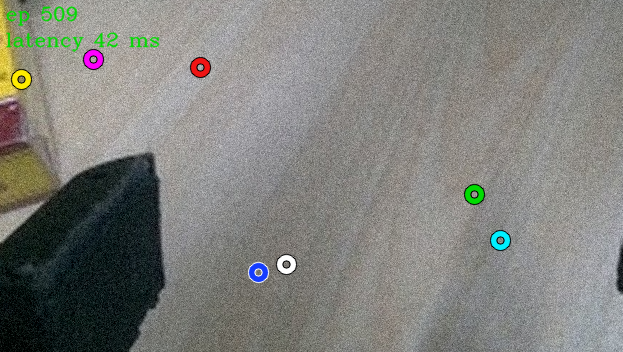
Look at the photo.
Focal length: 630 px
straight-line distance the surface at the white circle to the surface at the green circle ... 4.8 cm.
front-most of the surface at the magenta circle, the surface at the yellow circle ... The surface at the yellow circle.
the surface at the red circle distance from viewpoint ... 16.8 cm.
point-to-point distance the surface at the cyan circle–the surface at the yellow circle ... 11.4 cm.
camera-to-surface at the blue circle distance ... 14.0 cm.
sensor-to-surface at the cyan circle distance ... 14.5 cm.
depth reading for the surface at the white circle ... 14.1 cm.
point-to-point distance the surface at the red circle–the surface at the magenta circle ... 2.9 cm.
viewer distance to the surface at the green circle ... 15.1 cm.
